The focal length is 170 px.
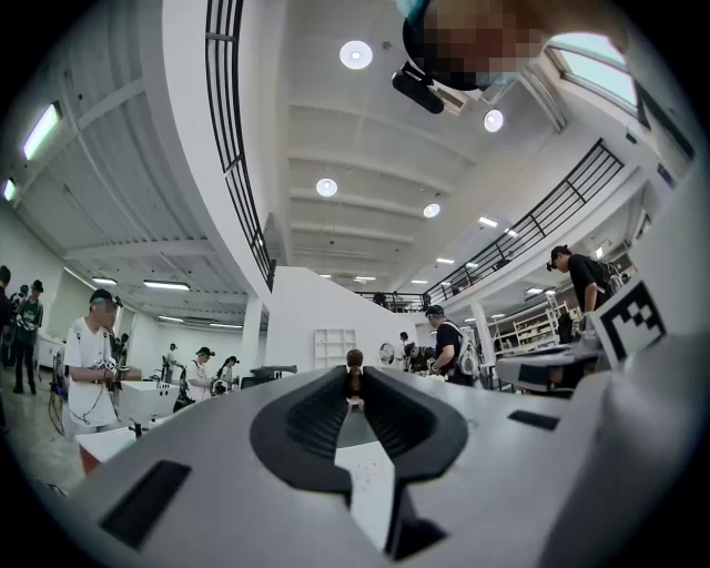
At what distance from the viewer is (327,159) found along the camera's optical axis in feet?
14.442

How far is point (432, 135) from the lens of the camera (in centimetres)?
376.2

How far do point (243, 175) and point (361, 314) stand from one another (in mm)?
4180

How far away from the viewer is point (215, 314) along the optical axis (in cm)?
491.5

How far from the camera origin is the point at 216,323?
5.175 m

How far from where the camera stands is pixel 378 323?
478.1 cm

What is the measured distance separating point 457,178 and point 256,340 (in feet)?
26.947

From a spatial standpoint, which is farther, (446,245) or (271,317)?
(446,245)

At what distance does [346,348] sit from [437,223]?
6.526 m

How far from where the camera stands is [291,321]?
13.599 feet

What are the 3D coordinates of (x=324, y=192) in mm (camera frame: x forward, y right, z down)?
(4231, -811, -2530)

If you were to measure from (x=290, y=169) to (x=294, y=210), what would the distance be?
178.0 cm

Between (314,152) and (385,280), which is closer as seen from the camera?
(314,152)

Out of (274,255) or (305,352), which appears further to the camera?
(274,255)

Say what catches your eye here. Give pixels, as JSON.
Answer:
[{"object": "spoon", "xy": [353, 375]}]

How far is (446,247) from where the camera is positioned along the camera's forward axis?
22.101ft

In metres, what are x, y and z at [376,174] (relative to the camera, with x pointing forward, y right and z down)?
(5.286, 0.796, -3.887)

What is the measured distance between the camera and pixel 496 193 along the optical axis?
13.745ft
